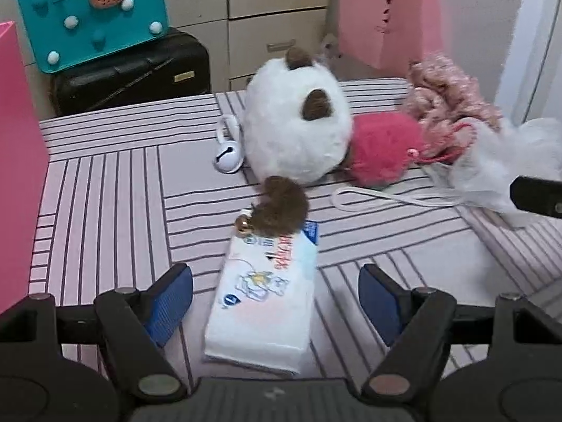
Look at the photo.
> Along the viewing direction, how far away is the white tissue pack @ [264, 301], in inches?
Roughly 6.3 inches
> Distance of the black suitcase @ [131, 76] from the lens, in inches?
Roughly 29.4 inches
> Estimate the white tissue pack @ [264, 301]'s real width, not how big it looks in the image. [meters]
Roughly 0.042 meters
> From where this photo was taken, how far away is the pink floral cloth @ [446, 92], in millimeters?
Roughly 298 millimeters
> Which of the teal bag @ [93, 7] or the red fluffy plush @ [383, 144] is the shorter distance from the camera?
The red fluffy plush
